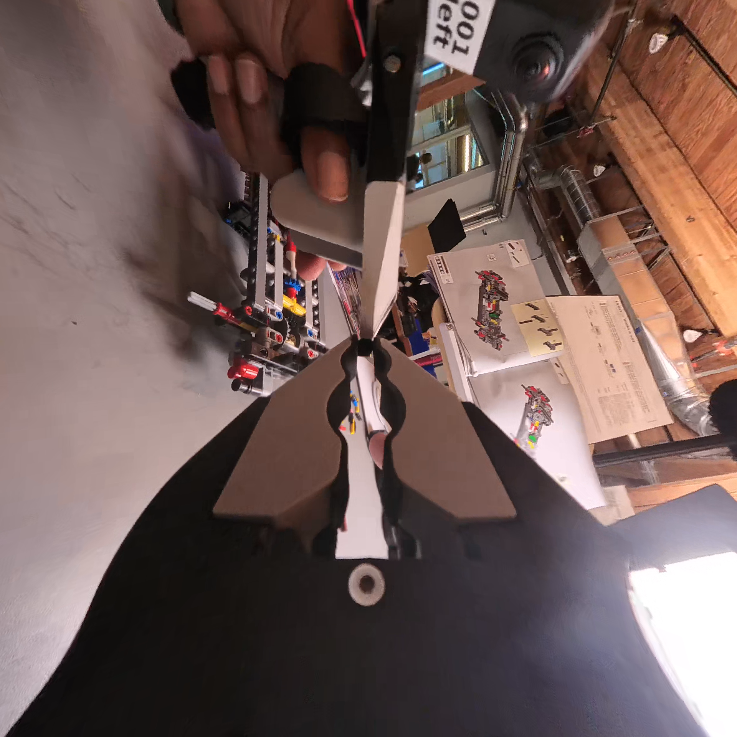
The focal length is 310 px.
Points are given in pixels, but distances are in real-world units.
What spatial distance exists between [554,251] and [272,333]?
4.882 meters

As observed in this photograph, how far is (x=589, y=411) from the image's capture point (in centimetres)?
55.2

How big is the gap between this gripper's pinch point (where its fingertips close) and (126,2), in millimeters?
264

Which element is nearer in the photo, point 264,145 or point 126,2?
point 264,145

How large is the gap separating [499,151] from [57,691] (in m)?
6.148

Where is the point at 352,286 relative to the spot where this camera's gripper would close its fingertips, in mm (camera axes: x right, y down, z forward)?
(-34, -160, 504)

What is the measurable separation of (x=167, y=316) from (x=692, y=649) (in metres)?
0.729

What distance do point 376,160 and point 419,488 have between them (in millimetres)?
120

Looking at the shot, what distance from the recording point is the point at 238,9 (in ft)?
0.420

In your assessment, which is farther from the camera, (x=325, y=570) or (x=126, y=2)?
(x=126, y=2)

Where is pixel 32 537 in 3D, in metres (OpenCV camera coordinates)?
(-0.102, 0.051, 0.094)

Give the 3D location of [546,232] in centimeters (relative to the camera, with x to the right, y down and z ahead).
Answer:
(245.8, -188.2, 426.3)

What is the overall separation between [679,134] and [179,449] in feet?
15.025

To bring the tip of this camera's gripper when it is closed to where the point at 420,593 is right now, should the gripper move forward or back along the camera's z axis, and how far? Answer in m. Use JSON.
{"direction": "back", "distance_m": 0.104}

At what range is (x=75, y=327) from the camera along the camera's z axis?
120 mm

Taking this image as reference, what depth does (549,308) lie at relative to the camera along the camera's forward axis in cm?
55.8

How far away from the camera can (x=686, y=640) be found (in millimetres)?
428

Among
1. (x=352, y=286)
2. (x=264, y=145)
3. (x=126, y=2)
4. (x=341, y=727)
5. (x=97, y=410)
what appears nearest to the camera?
(x=341, y=727)

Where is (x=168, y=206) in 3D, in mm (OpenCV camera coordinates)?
(-119, -97, 185)

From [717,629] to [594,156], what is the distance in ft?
16.521

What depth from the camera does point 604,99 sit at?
3.173 m

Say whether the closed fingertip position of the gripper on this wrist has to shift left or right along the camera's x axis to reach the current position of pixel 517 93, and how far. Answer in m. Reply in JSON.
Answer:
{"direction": "right", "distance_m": 0.080}

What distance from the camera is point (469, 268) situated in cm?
57.5

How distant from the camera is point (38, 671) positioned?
88 mm

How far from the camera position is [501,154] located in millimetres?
4316

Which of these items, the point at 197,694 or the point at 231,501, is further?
the point at 231,501

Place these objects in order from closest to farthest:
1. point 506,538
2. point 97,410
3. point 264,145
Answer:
point 506,538 < point 97,410 < point 264,145
